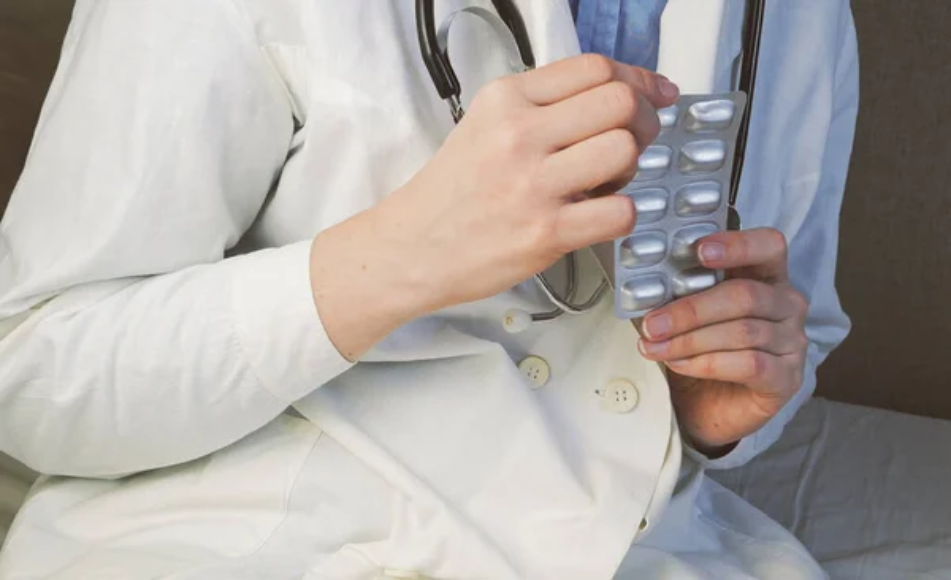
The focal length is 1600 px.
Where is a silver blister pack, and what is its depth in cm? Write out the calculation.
Position in the image: (676, 205)
Edge pixels: (634, 317), (717, 95)
Size in the image = sqrt((717 - 634)^2 + (317 - 95)^2) = 237 px
Real size ≈ 10.3 cm
Depth = focal length * real size / size in the image = 1600 * 10.3 / 237 = 69.5 cm
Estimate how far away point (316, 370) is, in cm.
71.6
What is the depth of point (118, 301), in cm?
71.7
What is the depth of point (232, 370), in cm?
71.7
